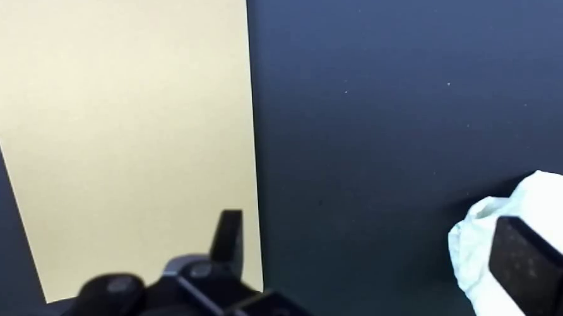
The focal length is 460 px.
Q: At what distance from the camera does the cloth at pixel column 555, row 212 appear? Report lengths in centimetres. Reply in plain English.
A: Looking through the camera, the cloth at pixel column 555, row 212 is about 55.8 cm away.
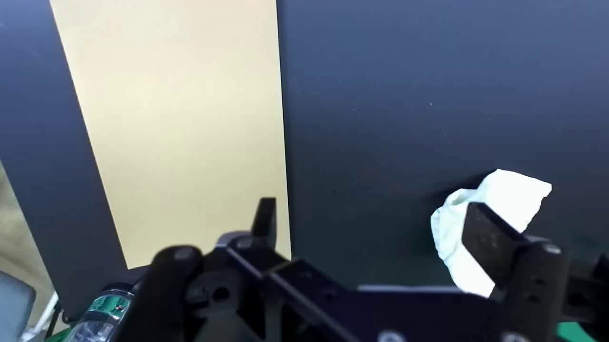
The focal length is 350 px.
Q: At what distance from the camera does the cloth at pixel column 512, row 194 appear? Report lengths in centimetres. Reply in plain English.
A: Looking through the camera, the cloth at pixel column 512, row 194 is about 56.3 cm away.
